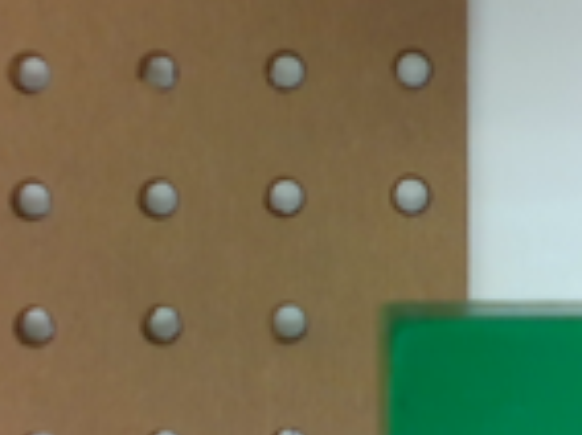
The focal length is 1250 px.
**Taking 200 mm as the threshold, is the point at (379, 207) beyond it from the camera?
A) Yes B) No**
A) Yes

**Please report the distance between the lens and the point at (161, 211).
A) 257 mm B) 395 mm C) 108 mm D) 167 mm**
A) 257 mm

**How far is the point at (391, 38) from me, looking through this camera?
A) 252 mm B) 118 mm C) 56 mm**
A) 252 mm

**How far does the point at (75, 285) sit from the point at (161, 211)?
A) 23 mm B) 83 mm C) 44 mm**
A) 23 mm

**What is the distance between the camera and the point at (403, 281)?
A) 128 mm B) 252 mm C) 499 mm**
B) 252 mm

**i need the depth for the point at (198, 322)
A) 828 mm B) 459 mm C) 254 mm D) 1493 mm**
C) 254 mm

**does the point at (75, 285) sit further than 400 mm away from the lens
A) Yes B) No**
B) No

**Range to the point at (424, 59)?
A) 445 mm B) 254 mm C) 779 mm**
B) 254 mm

